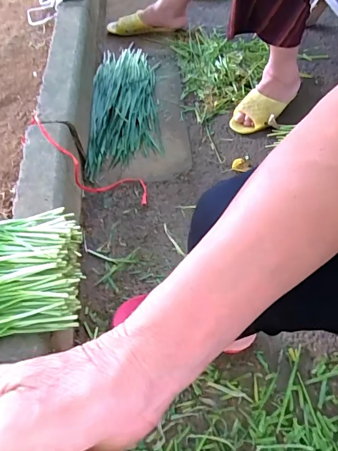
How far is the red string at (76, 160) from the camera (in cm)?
85.5
